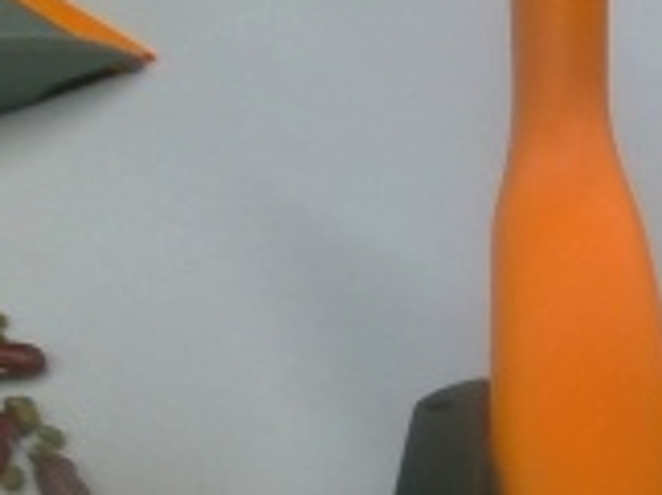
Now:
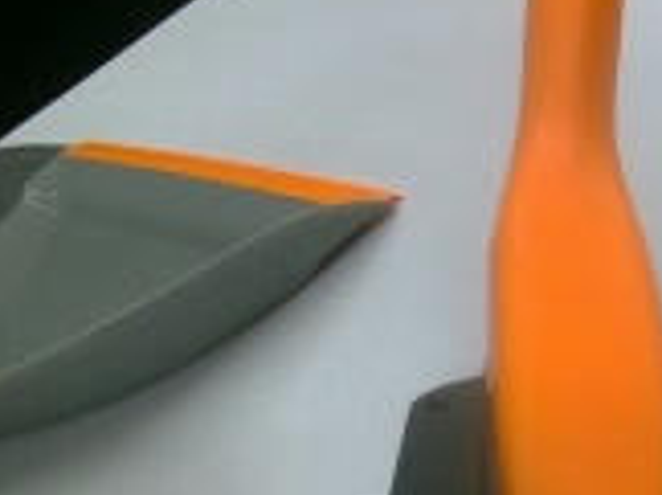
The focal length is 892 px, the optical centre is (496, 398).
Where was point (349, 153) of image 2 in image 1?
[128, 1]
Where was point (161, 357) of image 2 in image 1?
out of view
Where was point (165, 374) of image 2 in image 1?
out of view
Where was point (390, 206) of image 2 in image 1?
[140, 62]
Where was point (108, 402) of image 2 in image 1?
out of view
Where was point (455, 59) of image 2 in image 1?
out of view
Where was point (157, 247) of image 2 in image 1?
out of view
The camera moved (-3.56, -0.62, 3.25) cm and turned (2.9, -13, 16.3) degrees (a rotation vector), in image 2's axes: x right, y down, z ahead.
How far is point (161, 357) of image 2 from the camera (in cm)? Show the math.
In image 1: out of view, so can't triangulate
Depth ≈ 23.1 cm
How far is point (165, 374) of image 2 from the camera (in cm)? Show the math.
In image 1: out of view, so can't triangulate
Depth ≈ 23.9 cm
